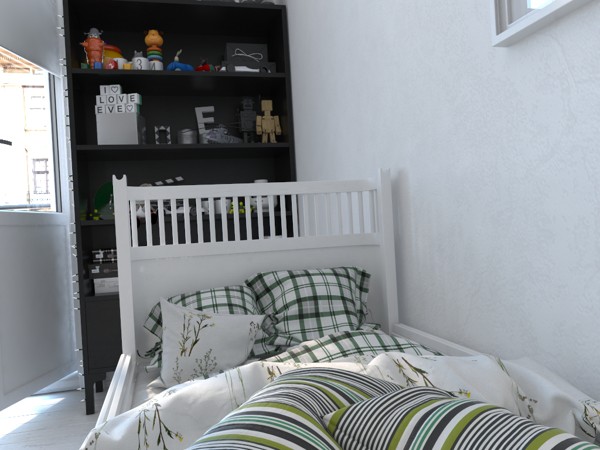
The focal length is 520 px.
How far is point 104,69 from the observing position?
2.09m

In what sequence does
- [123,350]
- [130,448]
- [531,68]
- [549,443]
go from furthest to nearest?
[123,350] > [531,68] > [130,448] > [549,443]

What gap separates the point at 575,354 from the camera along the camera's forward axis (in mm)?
772

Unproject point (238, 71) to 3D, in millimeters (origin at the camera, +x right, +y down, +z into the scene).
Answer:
(-269, -692, 2282)

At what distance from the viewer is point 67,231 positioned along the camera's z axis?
248 centimetres

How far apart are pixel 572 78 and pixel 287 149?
1.63 metres

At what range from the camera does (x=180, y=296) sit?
1208 mm

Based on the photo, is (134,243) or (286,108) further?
(286,108)

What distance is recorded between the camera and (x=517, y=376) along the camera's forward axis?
585 mm

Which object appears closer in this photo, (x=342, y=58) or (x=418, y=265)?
(x=418, y=265)

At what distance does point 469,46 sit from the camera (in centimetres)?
99

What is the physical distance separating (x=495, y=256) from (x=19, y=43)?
213cm

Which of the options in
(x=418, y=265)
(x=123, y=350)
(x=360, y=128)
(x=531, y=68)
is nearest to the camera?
(x=531, y=68)

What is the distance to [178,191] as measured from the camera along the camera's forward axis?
129 centimetres

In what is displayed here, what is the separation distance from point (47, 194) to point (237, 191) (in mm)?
1436

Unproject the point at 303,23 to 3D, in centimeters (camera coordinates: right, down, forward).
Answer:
(1, -82, 207)

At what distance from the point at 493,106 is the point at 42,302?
6.75ft

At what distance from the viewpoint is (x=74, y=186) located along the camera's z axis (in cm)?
206

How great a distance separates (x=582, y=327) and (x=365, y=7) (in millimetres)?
1059

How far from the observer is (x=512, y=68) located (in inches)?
34.3

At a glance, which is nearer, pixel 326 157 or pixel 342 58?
pixel 342 58

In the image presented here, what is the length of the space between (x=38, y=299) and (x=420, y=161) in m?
1.80

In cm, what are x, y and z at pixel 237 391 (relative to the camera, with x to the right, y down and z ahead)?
(-7, 19, 59)
